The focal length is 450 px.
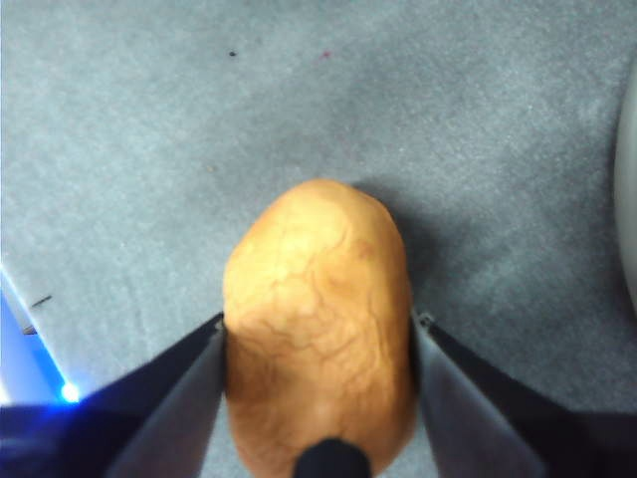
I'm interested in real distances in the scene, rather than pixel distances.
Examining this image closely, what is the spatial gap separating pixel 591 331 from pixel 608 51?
0.10 meters

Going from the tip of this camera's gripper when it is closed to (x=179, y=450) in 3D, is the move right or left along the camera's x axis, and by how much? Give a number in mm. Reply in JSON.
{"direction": "left", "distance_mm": 30}

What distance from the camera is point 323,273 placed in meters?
0.11

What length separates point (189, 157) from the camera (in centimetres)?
16.3

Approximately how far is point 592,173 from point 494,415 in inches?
4.19

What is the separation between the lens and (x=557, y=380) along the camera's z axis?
15.1cm

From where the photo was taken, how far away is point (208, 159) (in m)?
0.16

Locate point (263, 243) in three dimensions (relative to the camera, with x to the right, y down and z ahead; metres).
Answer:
(-0.016, 0.002, 0.114)

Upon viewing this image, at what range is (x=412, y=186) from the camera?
0.518 feet

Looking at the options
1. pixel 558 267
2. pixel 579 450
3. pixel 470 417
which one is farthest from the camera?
pixel 558 267

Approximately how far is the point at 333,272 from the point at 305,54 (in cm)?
9.3

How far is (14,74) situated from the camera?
16.8 cm

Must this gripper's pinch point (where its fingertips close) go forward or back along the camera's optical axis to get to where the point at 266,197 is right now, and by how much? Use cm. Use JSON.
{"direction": "forward", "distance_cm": 2.7}

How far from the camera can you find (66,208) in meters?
0.17

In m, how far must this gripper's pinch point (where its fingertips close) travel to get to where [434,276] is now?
0.04

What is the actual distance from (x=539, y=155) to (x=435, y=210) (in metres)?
0.04

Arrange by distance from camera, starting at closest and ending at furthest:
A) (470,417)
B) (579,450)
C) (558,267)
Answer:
(579,450) → (470,417) → (558,267)

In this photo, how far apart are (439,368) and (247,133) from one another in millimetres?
104

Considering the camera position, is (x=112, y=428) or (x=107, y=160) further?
(x=107, y=160)

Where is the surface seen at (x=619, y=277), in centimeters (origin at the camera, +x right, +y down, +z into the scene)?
(9.8, 1.3, 15.0)

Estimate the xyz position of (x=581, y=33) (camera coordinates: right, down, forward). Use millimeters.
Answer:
(88, -70, 155)

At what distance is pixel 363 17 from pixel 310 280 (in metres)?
0.11

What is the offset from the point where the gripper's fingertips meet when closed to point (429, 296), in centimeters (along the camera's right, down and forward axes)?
(3.6, -0.6, 2.1)

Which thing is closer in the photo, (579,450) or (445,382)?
(579,450)

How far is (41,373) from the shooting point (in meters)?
0.16

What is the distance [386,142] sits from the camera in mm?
159

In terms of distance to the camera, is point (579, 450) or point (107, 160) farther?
point (107, 160)
